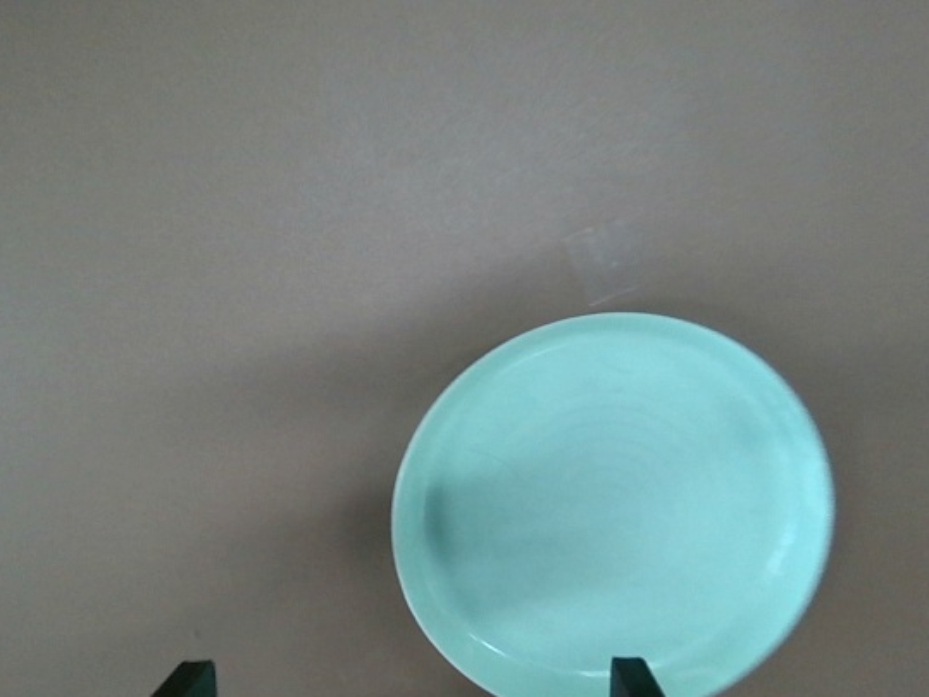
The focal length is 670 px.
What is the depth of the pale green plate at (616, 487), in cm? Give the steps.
Actual size ≈ 18.4 cm
Edge pixels: (395, 548), (830, 482)
Size in pixels = sqrt((830 - 395)^2 + (548 - 482)^2) = 440 px
Depth = focal length * actual size / size in pixels = 670 * 18.4 / 440 = 28.0 cm
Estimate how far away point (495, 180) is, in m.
0.267
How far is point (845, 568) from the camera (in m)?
0.302
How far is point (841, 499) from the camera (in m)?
0.295
